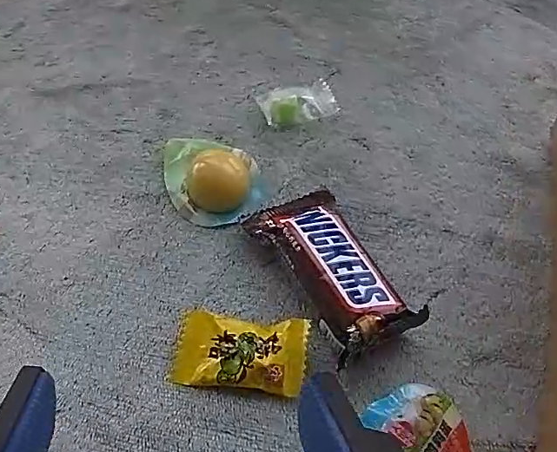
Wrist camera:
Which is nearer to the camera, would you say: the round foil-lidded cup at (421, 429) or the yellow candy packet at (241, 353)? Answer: The closer one is the round foil-lidded cup.
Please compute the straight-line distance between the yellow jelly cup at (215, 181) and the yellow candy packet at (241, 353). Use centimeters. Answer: ~7.4 centimeters
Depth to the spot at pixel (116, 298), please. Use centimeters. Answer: The depth is 20.6 centimeters.
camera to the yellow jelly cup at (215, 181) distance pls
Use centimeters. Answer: 22.1 centimeters, roughly.
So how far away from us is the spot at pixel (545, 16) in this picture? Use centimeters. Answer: The camera is 32.0 centimeters from the spot at pixel (545, 16).
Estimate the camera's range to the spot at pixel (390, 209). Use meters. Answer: Close to 0.230 meters.
